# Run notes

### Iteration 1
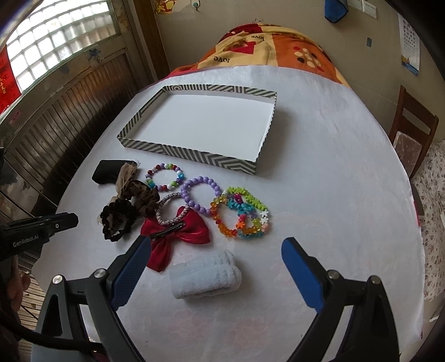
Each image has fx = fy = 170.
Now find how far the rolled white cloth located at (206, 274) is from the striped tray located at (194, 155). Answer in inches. Roughly 7.7 inches in a straight line.

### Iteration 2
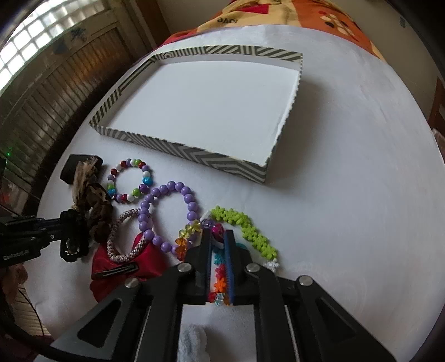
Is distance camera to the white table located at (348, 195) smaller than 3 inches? no
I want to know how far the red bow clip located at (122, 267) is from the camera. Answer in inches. It's roughly 5.1 inches from the lens.
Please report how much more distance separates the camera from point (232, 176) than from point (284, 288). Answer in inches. 4.0 inches farther.
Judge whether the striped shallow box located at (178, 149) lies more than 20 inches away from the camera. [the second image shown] no
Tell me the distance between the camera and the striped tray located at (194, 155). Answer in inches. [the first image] Roughly 11.4 inches.

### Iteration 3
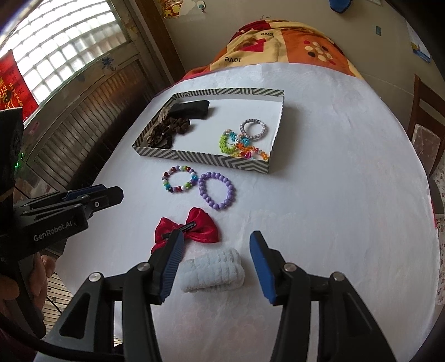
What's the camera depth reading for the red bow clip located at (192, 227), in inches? 9.7 inches or so.

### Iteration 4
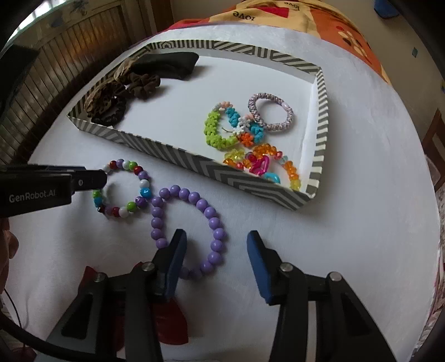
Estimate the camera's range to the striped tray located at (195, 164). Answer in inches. It's 5.3 inches away.
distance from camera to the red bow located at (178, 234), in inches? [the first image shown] Looks like 9.1 inches.
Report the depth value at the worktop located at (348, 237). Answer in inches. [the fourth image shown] The worktop located at (348, 237) sits about 4.8 inches away.
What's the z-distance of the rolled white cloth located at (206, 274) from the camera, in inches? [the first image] About 6.6 inches from the camera.
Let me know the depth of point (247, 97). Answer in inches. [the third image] That's 15.5 inches.
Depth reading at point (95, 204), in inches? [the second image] Estimated at 6.7 inches.
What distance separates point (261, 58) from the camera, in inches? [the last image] Maybe 8.2 inches.
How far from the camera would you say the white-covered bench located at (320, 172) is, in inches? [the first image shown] Close to 10.4 inches.
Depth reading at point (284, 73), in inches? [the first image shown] Looks like 15.2 inches.
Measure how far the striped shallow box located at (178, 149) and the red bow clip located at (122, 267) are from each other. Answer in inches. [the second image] Roughly 5.0 inches.
